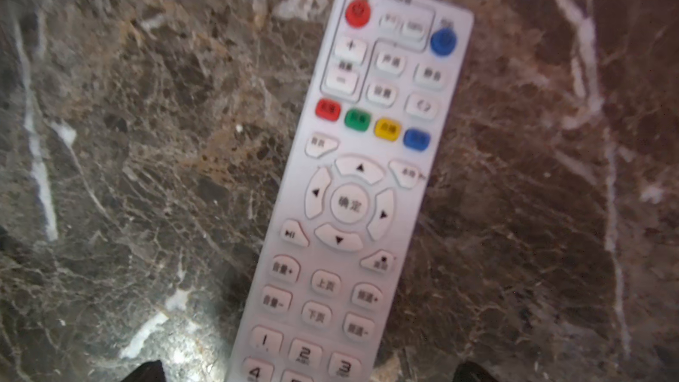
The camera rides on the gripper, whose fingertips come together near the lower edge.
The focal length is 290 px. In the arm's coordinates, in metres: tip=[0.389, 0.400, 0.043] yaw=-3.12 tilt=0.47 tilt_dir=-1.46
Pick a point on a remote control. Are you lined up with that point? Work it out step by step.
Remote control: at (394, 45)
Spot straight below the gripper: (304, 364)
Gap right in the image ≈ 0.031 m
Gap up in the image ≈ 0.105 m
Image right, in the arm's axes = (cos(yaw), sin(yaw)) = (cos(-3.12), sin(-3.12)) = (-1.000, -0.022)
Image up, in the arm's axes = (-sin(yaw), cos(yaw)) = (0.022, -1.000)
Move = gap right × image right + gap up × image up = 0.031 × (-1.000, -0.022) + 0.105 × (0.022, -1.000) = (-0.029, -0.106) m
Goal = tip + move = (0.389, 0.400) + (-0.029, -0.106) = (0.360, 0.294) m
Distance to move = √((-0.029)² + (-0.106)²) = 0.110 m
Lined up (within 0.02 m)? 0.110 ≥ 0.02, so no
